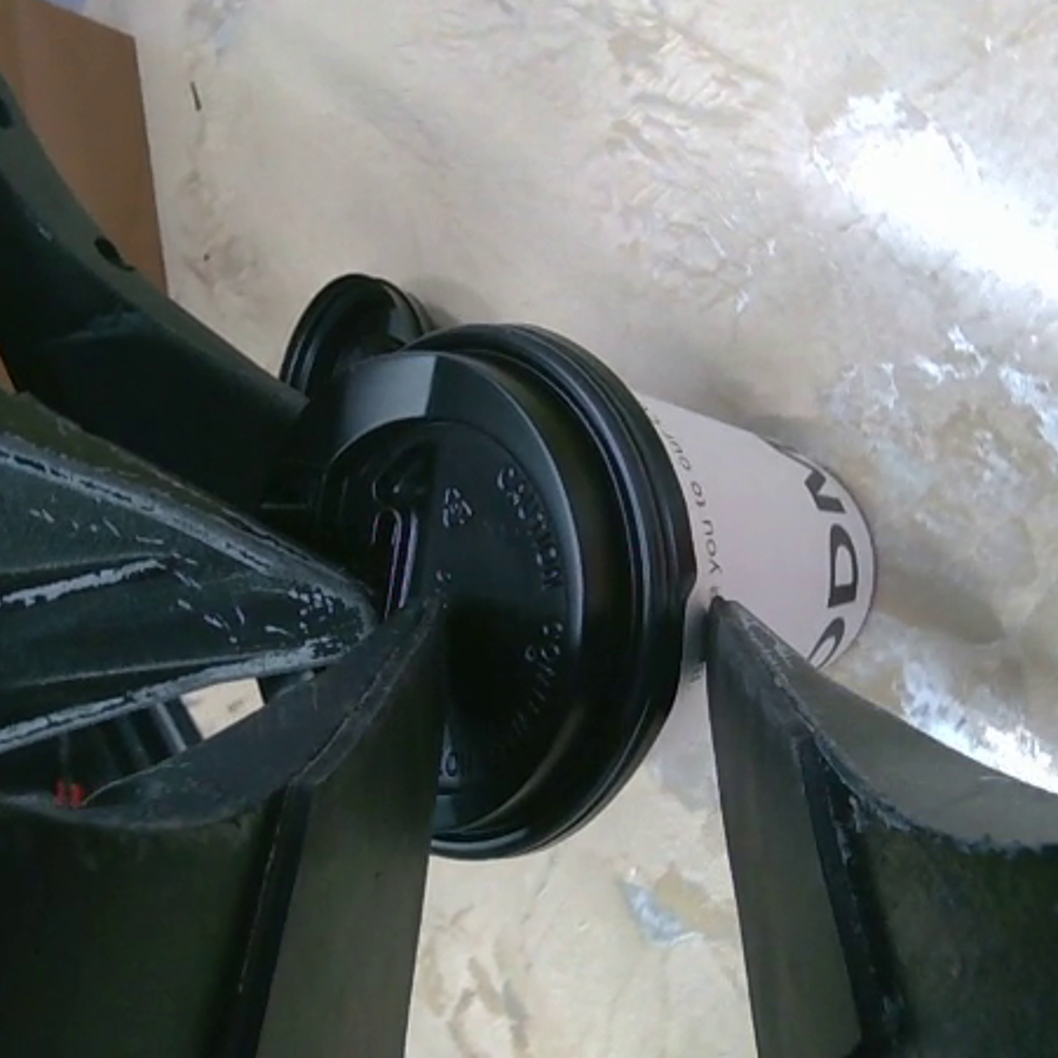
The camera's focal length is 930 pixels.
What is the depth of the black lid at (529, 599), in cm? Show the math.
Real size ~ 7.6 cm
Endpoints: (423, 343), (611, 796)
Size in the image = sqrt((611 - 423)**2 + (796 - 343)**2) = 490 px
Distance = focal length * real size / size in the image = 930 * 7.6 / 490 = 14.4 cm
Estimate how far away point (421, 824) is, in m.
0.117
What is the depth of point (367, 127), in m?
0.350
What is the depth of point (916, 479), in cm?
22.0
